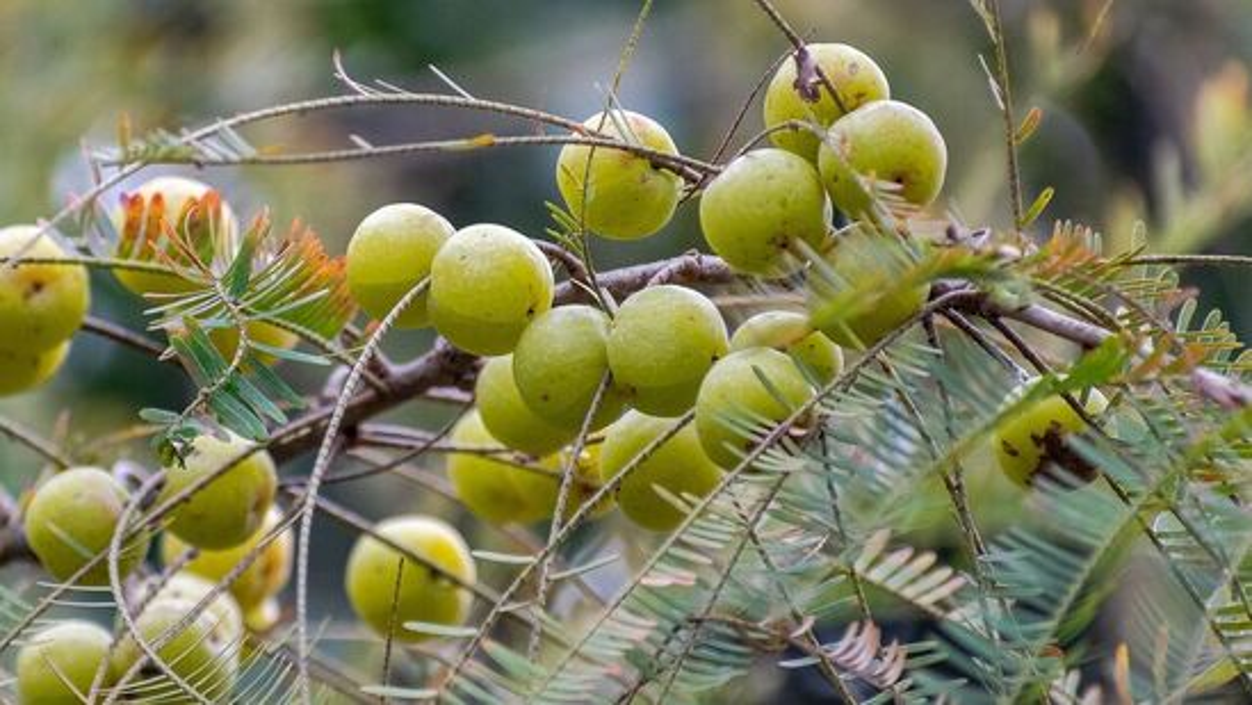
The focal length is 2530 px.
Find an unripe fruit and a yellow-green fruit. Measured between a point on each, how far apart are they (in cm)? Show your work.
Unripe fruit: pixel (664, 347), depth ~ 49.4 cm
Yellow-green fruit: pixel (765, 213), depth ~ 48.4 cm
Gap in the image plane ~ 3.2 cm
Depth gap = 49.4 - 48.4 = 1.0 cm
Straight-line distance = sqrt(gap in the image plane**2 + depth gap**2) = sqrt(3.2**2 + 1.0**2) = 3.4 cm
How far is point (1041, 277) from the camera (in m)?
0.448
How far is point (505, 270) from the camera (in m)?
0.505
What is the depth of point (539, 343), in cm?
50.6
